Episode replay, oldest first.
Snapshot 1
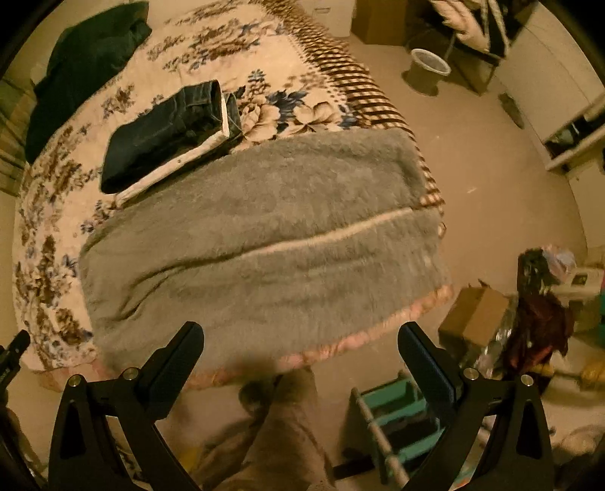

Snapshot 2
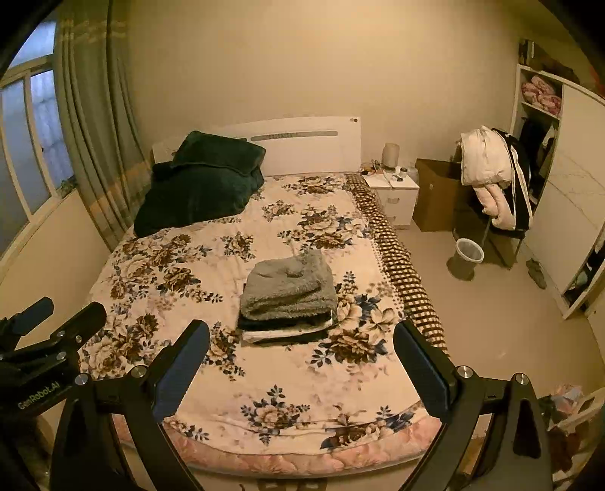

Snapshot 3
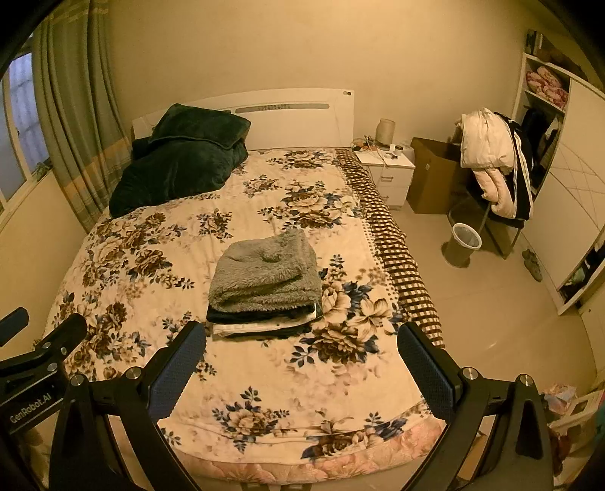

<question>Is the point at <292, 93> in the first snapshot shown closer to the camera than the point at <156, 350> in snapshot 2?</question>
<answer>yes</answer>
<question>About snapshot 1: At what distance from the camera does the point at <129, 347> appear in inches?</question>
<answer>around 9.6 inches</answer>
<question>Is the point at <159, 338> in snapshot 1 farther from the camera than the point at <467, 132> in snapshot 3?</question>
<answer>no</answer>
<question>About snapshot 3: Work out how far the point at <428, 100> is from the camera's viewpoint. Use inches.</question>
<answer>around 57.8 inches</answer>
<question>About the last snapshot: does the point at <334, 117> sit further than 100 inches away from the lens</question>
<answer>no</answer>
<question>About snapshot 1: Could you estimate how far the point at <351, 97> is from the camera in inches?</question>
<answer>around 12.1 inches</answer>
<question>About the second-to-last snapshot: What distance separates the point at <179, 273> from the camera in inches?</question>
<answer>around 41.3 inches</answer>
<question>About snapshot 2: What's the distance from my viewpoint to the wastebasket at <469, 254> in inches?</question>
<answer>around 64.0 inches</answer>
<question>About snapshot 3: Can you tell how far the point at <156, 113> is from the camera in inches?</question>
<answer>around 54.4 inches</answer>
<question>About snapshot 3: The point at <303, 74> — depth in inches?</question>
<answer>around 53.4 inches</answer>
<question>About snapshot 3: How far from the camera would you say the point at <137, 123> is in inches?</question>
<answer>around 54.6 inches</answer>
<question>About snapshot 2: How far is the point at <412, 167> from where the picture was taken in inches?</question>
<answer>around 78.7 inches</answer>
